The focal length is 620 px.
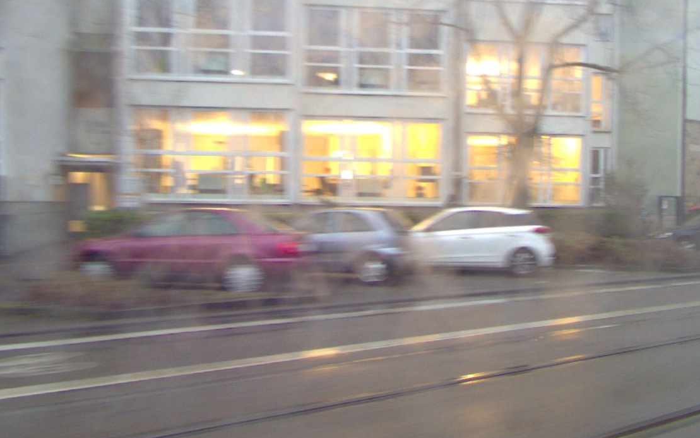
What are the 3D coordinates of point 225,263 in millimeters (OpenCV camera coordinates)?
(-2042, 686, 10021)

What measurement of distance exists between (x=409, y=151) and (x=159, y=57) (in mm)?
10722

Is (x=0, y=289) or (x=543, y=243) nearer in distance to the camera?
(x=0, y=289)

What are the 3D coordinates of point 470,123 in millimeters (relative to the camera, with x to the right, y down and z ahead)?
(5012, -3838, 26210)

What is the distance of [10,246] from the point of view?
15.4 metres

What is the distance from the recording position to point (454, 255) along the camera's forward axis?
1382 cm

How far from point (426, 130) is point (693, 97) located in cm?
1572

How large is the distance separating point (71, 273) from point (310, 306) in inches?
136

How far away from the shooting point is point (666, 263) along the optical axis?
15.0 meters

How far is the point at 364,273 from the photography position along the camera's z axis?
11716 millimetres

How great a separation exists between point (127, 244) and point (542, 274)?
26.5 feet

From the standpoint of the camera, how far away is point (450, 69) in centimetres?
2645

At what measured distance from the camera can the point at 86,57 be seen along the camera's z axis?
854 inches

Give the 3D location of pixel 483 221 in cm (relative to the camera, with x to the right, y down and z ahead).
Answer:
(290, 4, 1375)

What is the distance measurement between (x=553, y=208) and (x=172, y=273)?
16811 mm

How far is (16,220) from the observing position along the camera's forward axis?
51.3ft

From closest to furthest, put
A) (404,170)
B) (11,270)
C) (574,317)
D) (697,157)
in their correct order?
(574,317), (11,270), (404,170), (697,157)

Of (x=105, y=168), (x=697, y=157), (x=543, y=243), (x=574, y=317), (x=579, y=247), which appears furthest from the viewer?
(x=697, y=157)

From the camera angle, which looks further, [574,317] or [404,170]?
[404,170]

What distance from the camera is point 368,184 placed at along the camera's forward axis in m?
22.2

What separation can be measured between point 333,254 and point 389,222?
1224 mm

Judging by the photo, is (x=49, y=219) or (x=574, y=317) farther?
(x=49, y=219)

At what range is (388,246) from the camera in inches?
456
